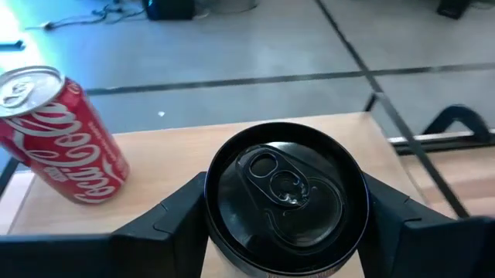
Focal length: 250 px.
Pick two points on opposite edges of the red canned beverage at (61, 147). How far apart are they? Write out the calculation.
Physical span ≈ 12.6 cm
Edge pixels: (13, 70), (96, 203)
Apparent span = √((96 - 13)² + (203 - 70)²) = 157 px
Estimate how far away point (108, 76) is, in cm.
201.0
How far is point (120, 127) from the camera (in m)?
1.671
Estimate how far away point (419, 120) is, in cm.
173.9
